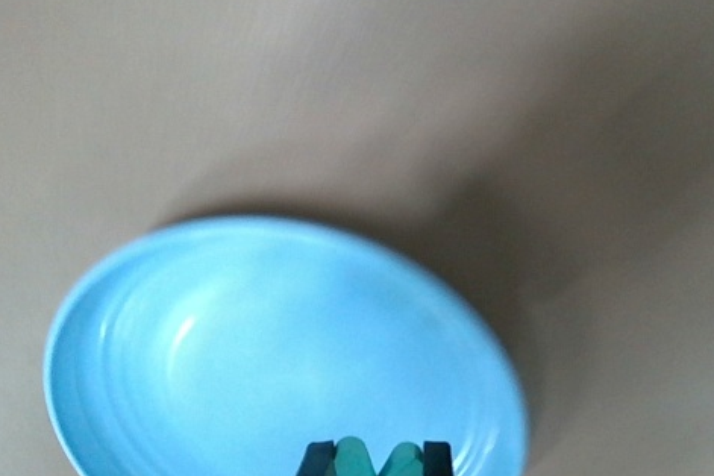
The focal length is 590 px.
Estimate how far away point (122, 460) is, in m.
0.268
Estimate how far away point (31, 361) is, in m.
0.268
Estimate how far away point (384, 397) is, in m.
0.252
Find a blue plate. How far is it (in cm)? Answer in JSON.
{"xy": [232, 341], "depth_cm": 24.7}
